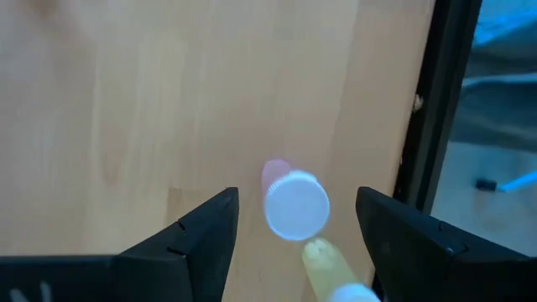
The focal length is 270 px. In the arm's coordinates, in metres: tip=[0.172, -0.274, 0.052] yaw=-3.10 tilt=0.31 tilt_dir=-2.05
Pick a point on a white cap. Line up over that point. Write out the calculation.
White cap: pixel (294, 204)
Where the gripper would land: (294, 199)
Offset right in the image ≈ 0.000 m
Offset up in the image ≈ -0.002 m
Image right, in the arm's axes = (cos(yaw), sin(yaw)) = (cos(-3.10), sin(-3.10)) = (-0.999, -0.042)
Image up, in the arm's axes = (-sin(yaw), cos(yaw)) = (0.042, -0.999)
Move = offset right × image right + offset up × image up = 0.000 × (-0.999, -0.042) + (-0.002) × (0.042, -0.999) = (0.000, 0.002) m
New position = tip + move = (0.172, -0.274) + (0.000, 0.002) = (0.172, -0.272) m
Distance to move = √(0.000² + 0.002²) = 0.002 m
Lined up already (within 0.02 m)? 0.002 < 0.02, so yes
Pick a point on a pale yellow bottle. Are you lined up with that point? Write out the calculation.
Pale yellow bottle: pixel (331, 268)
Where the gripper would land: (294, 199)
Offset right in the image ≈ 0.026 m
Offset up in the image ≈ -0.044 m
Image right, in the arm's axes = (cos(yaw), sin(yaw)) = (cos(-3.10), sin(-3.10)) = (-0.999, -0.042)
Image up, in the arm's axes = (-sin(yaw), cos(yaw)) = (0.042, -0.999)
Move = offset right × image right + offset up × image up = 0.026 × (-0.999, -0.042) + (-0.044) × (0.042, -0.999) = (-0.028, 0.043) m
New position = tip + move = (0.172, -0.274) + (-0.028, 0.043) = (0.144, -0.231) m
Distance to move = √((-0.028)² + 0.043²) = 0.051 m
Lined up (within 0.02 m)? 0.051 ≥ 0.02, so no
